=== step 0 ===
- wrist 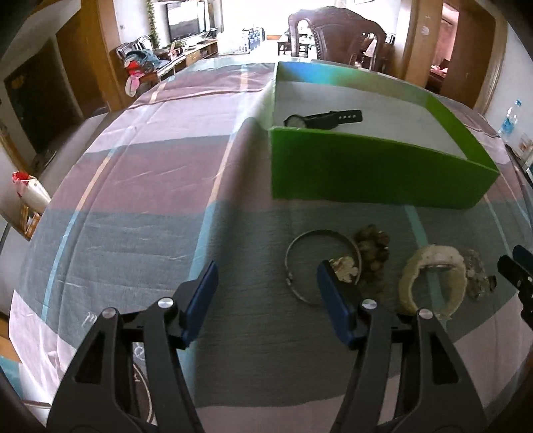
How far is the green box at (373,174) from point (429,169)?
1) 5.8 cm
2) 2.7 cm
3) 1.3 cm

1)

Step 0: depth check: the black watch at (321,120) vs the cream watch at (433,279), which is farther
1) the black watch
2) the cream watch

1)

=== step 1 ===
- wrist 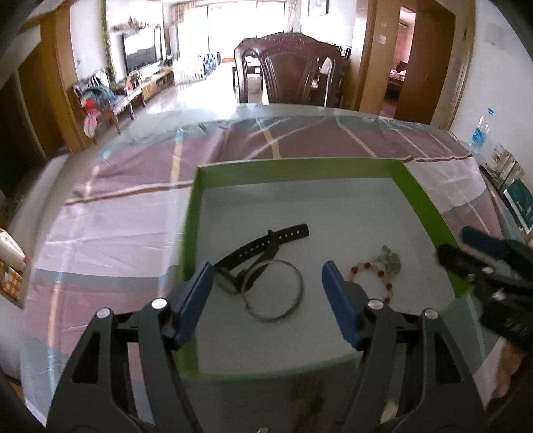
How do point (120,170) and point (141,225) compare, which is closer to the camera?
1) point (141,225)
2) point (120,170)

1)

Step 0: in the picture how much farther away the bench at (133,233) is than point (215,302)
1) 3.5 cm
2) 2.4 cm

1)

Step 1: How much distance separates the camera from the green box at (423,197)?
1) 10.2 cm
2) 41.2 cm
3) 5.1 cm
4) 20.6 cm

4)

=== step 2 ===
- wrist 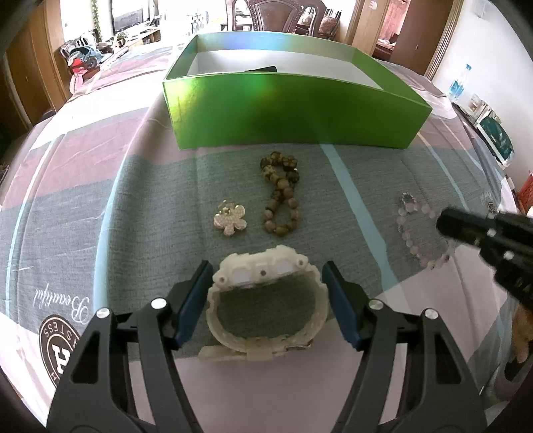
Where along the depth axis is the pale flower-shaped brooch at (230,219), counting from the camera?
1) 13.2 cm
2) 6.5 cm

1)

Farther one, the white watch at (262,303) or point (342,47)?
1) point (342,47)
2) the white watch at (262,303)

1)

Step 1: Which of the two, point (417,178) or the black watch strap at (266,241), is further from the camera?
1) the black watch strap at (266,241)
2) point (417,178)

2)

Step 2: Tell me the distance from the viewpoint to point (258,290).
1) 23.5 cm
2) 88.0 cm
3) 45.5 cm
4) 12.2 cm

4)

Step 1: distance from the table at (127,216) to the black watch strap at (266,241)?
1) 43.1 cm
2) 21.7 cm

2)

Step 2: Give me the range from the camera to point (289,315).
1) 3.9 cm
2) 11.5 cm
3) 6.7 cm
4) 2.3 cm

2)

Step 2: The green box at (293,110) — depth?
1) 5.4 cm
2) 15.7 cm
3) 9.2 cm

2)

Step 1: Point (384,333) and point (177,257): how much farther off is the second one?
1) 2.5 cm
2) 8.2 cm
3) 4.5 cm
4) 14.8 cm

4)

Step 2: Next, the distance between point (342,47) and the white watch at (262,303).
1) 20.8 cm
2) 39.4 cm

2)

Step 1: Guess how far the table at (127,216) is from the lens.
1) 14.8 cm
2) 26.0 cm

2)

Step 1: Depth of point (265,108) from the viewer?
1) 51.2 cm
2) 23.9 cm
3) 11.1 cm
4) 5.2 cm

1)

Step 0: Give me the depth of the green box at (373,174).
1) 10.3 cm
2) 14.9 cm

2)

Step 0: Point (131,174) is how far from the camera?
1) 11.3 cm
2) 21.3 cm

2)

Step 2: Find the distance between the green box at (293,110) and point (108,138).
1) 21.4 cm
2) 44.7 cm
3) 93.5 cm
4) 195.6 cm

1)

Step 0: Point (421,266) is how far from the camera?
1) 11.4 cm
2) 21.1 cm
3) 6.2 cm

1)

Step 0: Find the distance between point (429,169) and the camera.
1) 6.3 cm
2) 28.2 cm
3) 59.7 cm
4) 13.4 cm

4)

